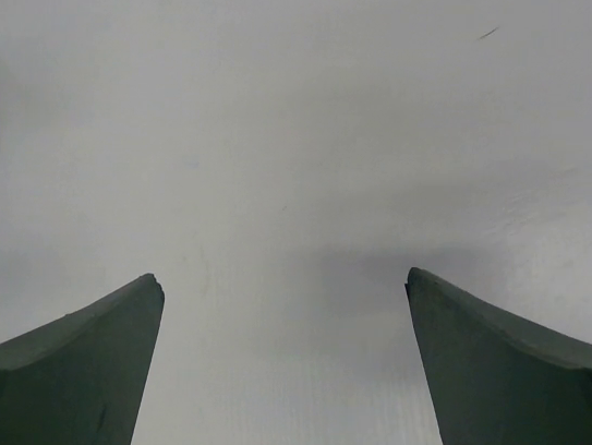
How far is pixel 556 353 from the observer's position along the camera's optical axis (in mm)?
75

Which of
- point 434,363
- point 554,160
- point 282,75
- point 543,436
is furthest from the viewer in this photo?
point 282,75

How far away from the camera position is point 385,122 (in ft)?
0.878

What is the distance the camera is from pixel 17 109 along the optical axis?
38.0 cm

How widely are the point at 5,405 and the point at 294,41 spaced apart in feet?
0.910

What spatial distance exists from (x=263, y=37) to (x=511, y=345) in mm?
276

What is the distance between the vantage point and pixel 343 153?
0.903 ft

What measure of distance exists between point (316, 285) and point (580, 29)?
8.17 inches

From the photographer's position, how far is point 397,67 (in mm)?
268

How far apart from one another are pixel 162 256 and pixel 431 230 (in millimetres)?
192

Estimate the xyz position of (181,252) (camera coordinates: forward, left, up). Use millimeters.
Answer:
(311, 84, -22)

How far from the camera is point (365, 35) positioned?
0.906ft

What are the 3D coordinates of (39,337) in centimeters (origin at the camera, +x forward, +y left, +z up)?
(8.8, 5.5, -2.4)

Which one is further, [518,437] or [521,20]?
[521,20]

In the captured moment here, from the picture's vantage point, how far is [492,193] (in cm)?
24.4

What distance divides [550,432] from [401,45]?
24.7 centimetres

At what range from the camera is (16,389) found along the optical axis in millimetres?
69

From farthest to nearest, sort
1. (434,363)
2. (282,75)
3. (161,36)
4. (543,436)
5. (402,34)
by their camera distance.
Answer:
(161,36), (282,75), (402,34), (434,363), (543,436)

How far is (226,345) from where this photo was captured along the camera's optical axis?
0.294 metres

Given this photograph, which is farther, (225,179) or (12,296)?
(12,296)

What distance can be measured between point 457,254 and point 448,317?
0.480 feet

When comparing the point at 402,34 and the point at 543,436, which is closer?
the point at 543,436

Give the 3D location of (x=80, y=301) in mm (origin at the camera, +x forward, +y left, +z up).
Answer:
(341, 176, -64)
